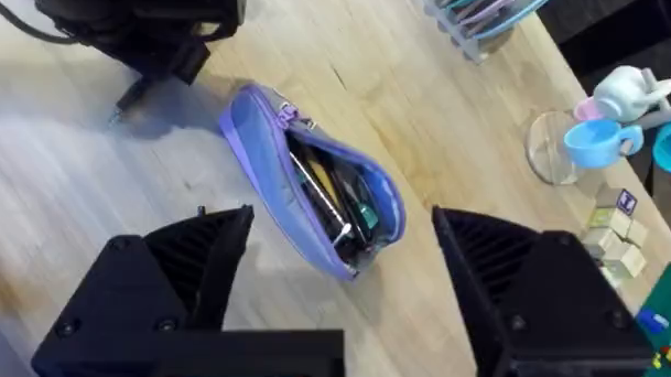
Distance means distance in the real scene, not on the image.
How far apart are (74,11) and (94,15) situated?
0.01 m

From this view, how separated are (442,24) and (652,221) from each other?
16.42 inches

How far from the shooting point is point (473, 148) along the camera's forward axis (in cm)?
51.5

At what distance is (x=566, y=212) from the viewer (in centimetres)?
54.4

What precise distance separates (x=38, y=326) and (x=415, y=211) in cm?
39.7

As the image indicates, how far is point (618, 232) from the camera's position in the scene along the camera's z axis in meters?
0.52

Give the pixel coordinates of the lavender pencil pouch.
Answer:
(312, 208)

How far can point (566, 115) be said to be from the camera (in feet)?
1.82

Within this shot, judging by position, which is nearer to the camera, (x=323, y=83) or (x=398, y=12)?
(x=323, y=83)

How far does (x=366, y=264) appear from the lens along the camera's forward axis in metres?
0.41

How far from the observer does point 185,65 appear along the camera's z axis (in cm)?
35.1

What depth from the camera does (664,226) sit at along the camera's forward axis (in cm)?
58.5

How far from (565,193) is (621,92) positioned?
0.17 meters

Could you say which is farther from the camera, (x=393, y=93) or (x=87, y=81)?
(x=393, y=93)

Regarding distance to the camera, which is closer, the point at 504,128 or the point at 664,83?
the point at 664,83

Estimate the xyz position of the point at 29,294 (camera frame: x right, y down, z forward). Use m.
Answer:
(-0.280, 0.097, 0.372)

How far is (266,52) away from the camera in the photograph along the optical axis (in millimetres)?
456

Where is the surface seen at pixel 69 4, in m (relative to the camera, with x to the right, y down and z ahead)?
(-0.154, -0.107, 0.232)
